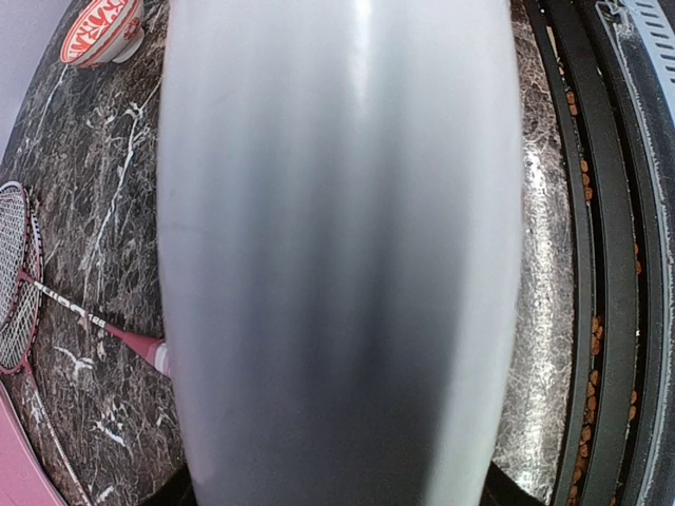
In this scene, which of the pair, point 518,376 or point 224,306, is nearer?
point 224,306

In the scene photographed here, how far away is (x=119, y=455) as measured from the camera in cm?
23.0

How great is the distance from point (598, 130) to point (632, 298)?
0.100 m

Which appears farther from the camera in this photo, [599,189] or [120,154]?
[120,154]

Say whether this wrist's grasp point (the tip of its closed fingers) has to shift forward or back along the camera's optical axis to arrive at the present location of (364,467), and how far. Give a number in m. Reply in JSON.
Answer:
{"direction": "back", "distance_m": 0.043}

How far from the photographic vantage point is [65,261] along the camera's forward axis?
0.286 meters

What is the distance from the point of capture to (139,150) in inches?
10.82

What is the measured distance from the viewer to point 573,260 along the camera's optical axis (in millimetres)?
161

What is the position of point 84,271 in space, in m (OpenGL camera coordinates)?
(-0.217, -0.015, -0.273)

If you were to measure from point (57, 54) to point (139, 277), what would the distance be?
0.479m

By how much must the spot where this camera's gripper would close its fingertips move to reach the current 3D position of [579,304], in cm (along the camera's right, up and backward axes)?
(12.9, 2.8, -6.5)

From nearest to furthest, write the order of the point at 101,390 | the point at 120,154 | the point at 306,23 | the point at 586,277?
the point at 306,23, the point at 586,277, the point at 101,390, the point at 120,154

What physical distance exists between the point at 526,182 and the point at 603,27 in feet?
0.488

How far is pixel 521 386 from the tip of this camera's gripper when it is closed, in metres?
0.119

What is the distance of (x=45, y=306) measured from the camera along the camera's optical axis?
0.289 meters

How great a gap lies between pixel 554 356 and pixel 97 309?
0.327m

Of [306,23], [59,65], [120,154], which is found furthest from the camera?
[59,65]

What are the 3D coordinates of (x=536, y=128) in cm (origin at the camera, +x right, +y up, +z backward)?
(12.1, 7.4, -17.8)

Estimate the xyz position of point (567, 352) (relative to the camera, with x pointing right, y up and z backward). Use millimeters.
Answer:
(124, -51, -155)

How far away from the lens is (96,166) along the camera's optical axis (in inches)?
11.57

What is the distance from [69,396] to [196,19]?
35.2 centimetres

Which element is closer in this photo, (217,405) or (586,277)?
(217,405)

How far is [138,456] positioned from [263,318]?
0.878 feet

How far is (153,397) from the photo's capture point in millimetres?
227

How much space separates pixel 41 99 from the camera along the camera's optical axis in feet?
1.271

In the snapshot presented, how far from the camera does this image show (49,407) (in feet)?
0.878

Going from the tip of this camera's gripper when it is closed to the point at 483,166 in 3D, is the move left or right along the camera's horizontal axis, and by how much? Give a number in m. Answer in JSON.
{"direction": "right", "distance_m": 0.019}
